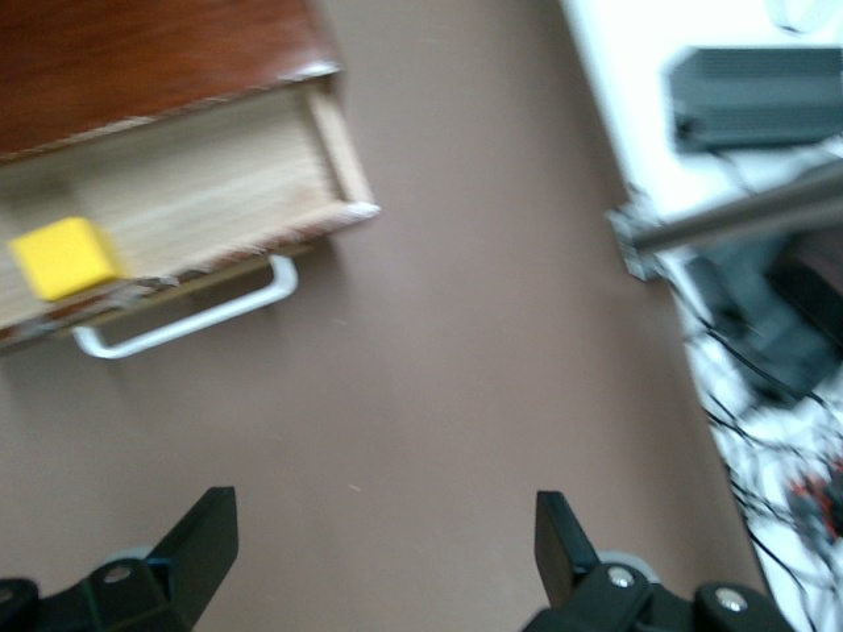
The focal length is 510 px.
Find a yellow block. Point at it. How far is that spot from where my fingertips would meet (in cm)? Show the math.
Where the fingertips would meet: pixel (391, 503), depth ≈ 16.4 cm
Yellow block: pixel (66, 257), depth ≈ 37.1 cm
Ahead = object depth - fingertip depth = 37.1 - 16.4 = 20.7 cm
Right of the fingertips ≈ -25.2 cm
Down from the fingertips ≈ -10.4 cm
Total distance = sqrt(ahead^2 + right^2 + down^2) = sqrt(20.7^2 + (-25.2)^2 + (-10.4)^2) = 34.2 cm
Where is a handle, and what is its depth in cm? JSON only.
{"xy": [285, 279], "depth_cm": 54.3}
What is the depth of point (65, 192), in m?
0.411
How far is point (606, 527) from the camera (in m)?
0.642
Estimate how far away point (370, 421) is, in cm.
58.7
